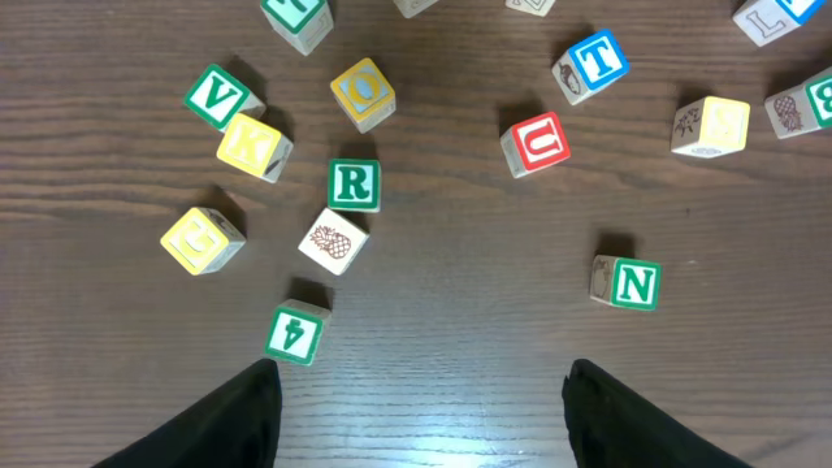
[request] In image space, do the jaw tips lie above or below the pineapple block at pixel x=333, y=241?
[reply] below
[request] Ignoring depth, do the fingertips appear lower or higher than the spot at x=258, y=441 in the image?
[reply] higher
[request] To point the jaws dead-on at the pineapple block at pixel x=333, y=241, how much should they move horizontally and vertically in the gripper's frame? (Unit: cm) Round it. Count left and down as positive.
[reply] 5, 4
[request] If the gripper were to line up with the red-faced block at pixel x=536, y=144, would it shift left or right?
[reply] right
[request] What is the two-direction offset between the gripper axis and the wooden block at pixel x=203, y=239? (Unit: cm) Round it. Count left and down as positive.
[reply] 13, 4
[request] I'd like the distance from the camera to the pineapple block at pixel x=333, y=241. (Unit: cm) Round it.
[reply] 25
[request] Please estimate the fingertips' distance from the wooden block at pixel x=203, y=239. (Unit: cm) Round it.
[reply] 20
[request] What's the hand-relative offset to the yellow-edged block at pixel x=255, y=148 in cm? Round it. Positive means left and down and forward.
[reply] 10, -1, 18
